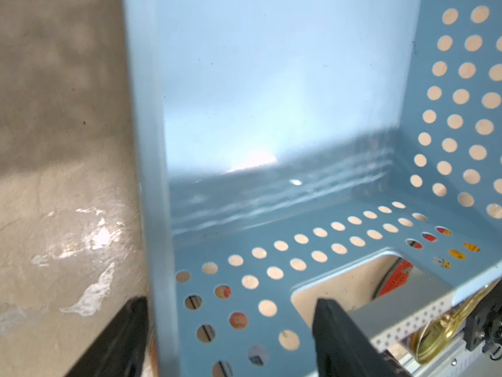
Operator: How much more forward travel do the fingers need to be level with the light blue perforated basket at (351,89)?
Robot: Around 4.9 in.
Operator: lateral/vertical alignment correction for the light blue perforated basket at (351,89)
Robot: Right by 2.9 in, up by 1.3 in.
